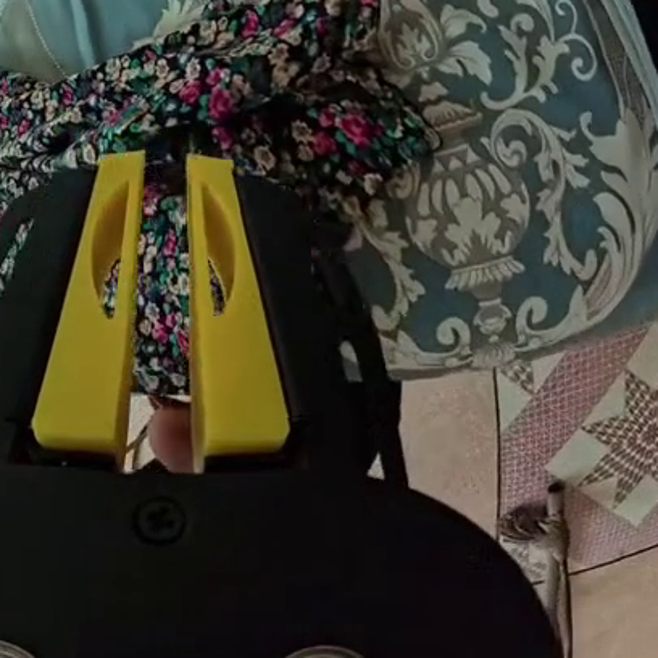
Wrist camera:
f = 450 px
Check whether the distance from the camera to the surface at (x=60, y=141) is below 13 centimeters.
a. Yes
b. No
b.
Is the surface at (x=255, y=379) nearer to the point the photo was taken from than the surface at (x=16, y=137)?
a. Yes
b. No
a.
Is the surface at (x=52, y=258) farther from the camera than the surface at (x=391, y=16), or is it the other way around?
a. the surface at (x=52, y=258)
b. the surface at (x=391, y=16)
b.
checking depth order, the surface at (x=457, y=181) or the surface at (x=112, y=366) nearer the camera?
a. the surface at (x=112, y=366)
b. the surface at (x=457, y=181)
a.
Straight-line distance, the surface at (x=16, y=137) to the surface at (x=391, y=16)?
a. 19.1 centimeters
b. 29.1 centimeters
b.
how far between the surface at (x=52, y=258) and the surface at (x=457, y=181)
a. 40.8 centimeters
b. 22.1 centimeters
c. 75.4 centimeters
b.
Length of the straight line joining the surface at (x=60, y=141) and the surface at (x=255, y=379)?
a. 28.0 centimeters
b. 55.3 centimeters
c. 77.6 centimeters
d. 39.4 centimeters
a.
